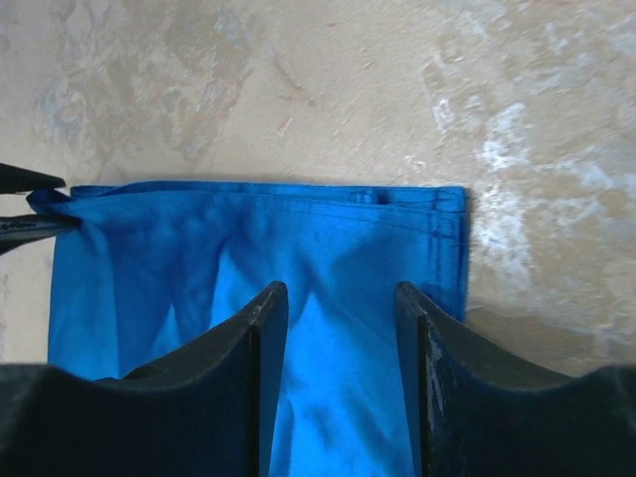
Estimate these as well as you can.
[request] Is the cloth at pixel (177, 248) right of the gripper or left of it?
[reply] left
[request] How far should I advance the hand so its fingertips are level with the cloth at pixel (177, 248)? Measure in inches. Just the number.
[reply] 2.2
